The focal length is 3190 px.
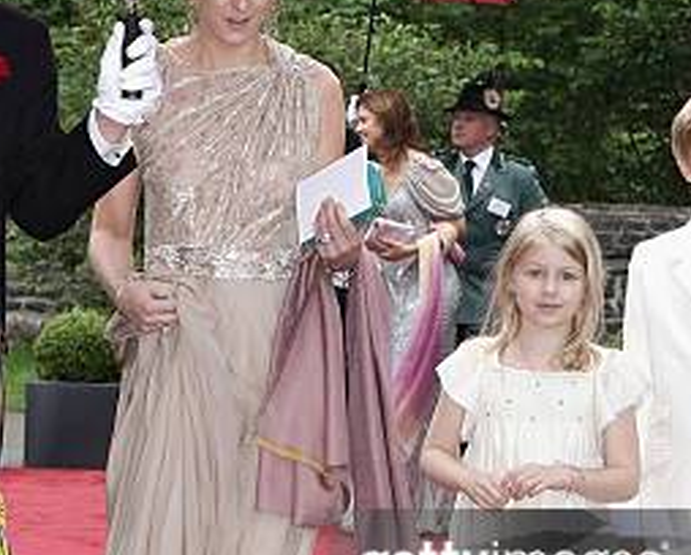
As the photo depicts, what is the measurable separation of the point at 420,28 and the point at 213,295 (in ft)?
69.0

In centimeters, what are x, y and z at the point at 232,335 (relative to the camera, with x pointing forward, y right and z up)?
(652, -23, -12)

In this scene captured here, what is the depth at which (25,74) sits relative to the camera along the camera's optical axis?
6419 mm

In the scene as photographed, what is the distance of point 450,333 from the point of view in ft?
44.7

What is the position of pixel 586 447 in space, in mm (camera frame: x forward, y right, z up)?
(6669, 500, -354)

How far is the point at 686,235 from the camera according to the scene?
6838 mm

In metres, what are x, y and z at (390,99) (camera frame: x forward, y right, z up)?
(13.19, 0.18, 0.73)

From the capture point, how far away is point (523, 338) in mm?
6774

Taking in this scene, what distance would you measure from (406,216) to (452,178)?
444 mm

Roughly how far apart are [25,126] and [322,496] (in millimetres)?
955

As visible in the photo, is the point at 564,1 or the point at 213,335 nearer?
the point at 213,335

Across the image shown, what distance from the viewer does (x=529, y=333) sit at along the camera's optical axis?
6771 millimetres

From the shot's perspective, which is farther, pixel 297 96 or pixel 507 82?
pixel 507 82

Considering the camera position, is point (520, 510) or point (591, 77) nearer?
point (520, 510)

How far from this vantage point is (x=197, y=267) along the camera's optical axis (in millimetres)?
6527

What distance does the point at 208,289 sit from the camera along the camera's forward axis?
21.4ft

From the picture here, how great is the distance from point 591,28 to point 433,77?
8759 mm

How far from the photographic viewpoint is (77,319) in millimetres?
18413

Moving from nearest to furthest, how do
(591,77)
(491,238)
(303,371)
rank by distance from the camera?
(303,371), (491,238), (591,77)

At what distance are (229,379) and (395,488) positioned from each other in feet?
1.32

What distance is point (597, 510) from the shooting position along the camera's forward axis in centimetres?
669

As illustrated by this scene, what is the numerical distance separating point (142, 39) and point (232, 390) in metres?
0.75

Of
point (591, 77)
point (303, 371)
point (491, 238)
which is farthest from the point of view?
point (591, 77)
